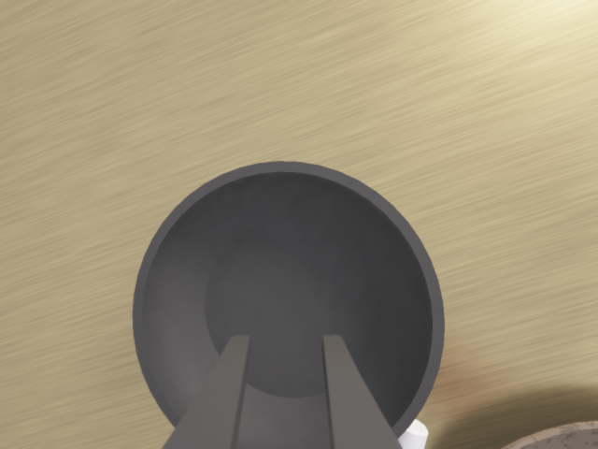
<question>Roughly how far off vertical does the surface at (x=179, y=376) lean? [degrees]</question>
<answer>~30 degrees</answer>
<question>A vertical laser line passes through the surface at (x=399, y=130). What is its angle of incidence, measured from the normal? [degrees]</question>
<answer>~0 degrees</answer>
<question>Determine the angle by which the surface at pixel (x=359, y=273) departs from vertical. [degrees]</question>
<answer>~90 degrees</answer>
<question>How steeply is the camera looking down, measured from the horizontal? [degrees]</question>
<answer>~81 degrees</answer>
